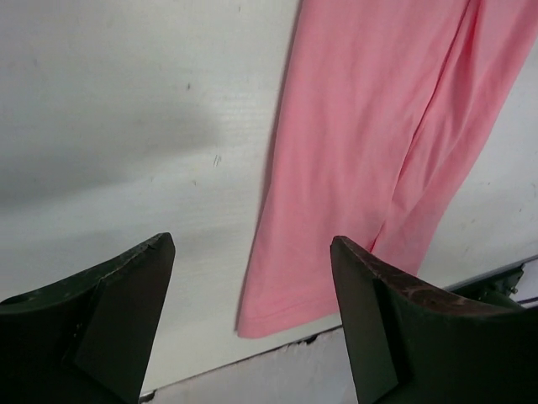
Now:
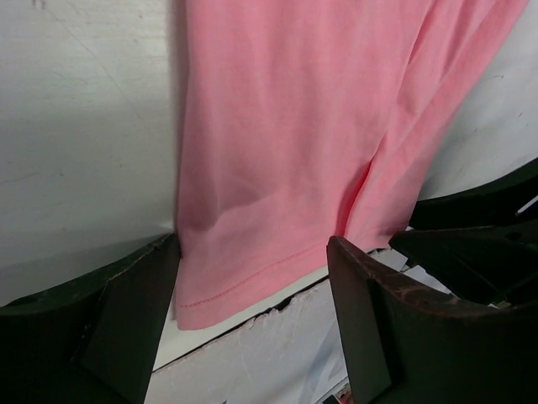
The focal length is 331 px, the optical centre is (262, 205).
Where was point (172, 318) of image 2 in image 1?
[235, 328]
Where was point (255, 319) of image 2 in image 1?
[288, 346]
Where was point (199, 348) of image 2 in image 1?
[247, 359]
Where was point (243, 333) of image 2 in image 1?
[279, 356]
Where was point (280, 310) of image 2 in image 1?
[308, 343]
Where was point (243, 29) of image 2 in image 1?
[297, 167]
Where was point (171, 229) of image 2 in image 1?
[246, 267]
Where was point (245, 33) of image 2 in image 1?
[298, 169]
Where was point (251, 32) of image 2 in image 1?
[301, 168]
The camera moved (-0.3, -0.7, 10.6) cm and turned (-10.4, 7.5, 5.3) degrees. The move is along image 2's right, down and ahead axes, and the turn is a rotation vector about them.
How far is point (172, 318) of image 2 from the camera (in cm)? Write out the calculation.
Same point in image 1: (235, 328)
Lens distortion: small
Without the rotation = (235, 328) rotated by (10.4, -7.5, -5.3) degrees = (202, 269)
Disparity in y = 269 − 318 = -49 px
Pixels from centre = 269 − 205 = 64 px
Depth = (focal length × move down − pixels from centre × move ahead) / disparity = (331 × (-0.7) − 64 × 10.6) / (-49) = (-231.7 − 678.4) / (-49) = -910.1 / (-49) = 18.6 cm
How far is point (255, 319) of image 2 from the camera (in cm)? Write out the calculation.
Same point in image 1: (288, 346)
Lens distortion: small
Without the rotation = (288, 346) rotated by (10.4, -7.5, -5.3) degrees = (254, 278)
Disparity in y = 278 − 319 = -41 px
Pixels from centre = 278 − 205 = 73 px
Depth = (focal length × move down − pixels from centre × move ahead) / disparity = (331 × (-0.7) − 73 × 10.6) / (-41) = (-231.7 − 773.8) / (-41) = -1005.5 / (-41) = 24.5 cm
